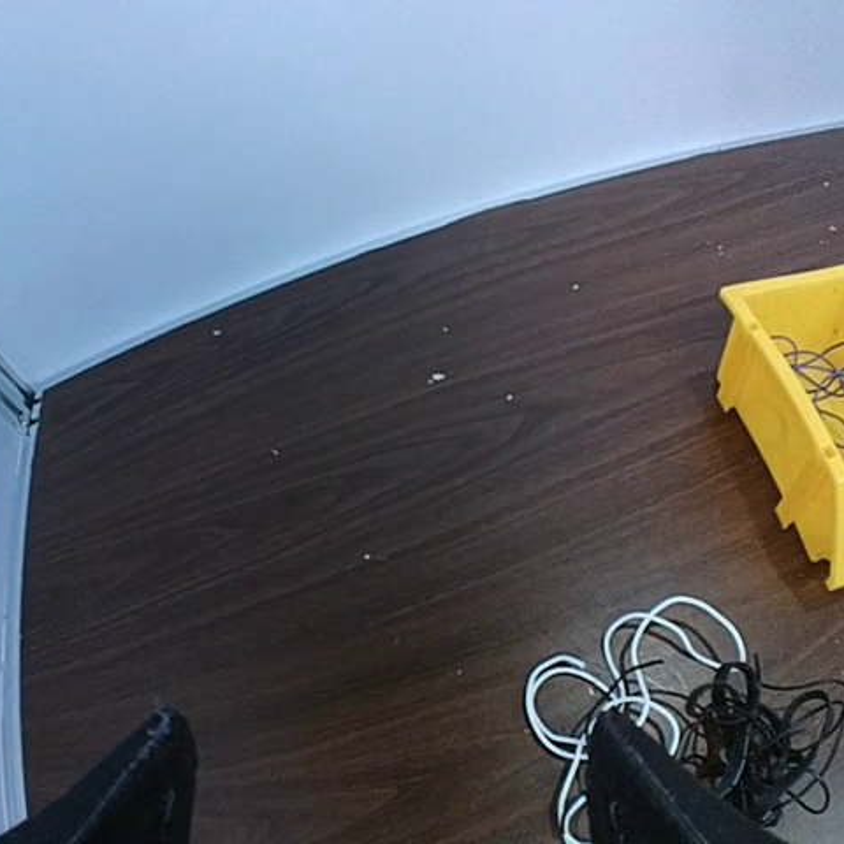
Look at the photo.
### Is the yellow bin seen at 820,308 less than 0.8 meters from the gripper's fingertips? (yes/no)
yes

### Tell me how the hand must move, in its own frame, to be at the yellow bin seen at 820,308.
0.284 meters right / 0.037 meters up / 0.261 meters forward

